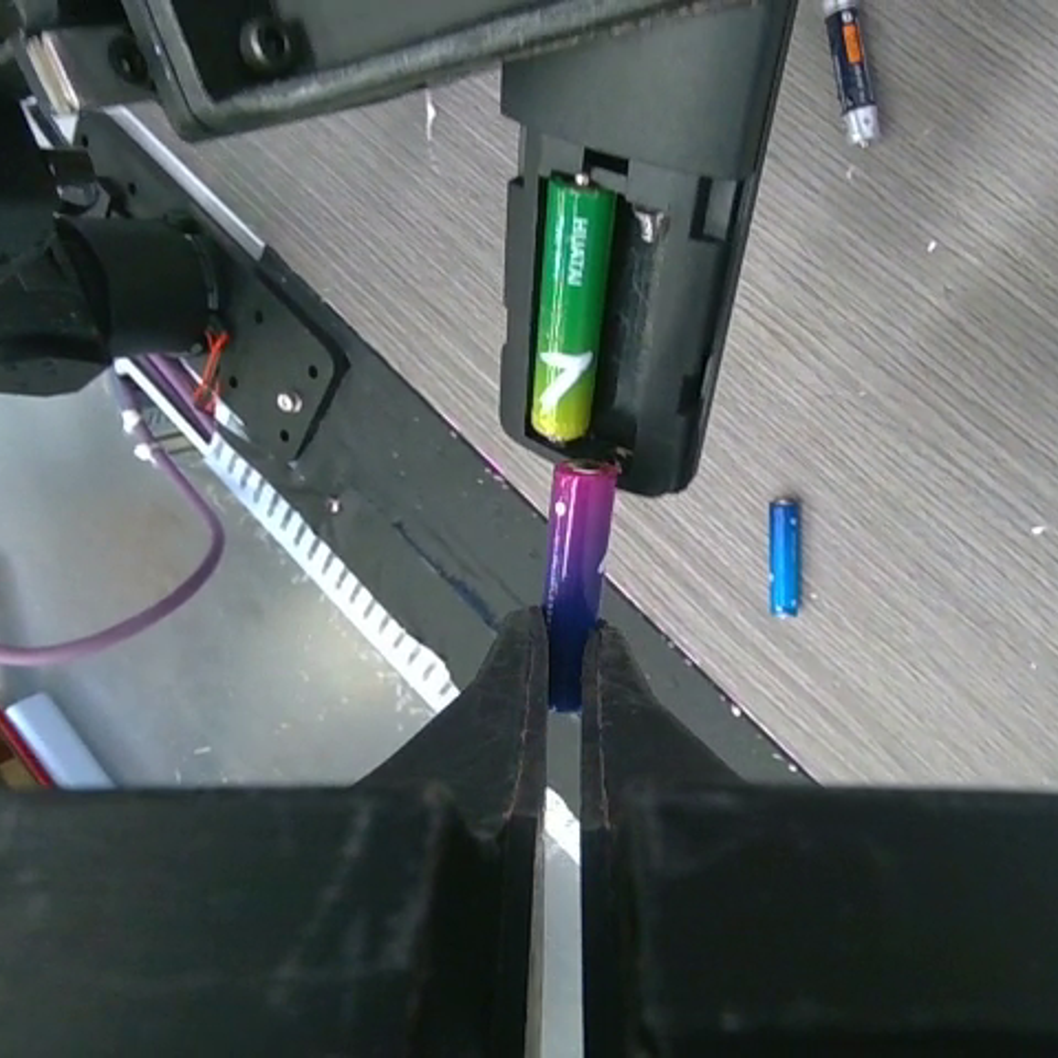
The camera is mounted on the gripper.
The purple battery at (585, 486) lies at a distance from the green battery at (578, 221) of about 0.039 metres.
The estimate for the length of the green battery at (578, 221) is 0.042 metres.
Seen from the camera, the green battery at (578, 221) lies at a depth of 0.124 metres.
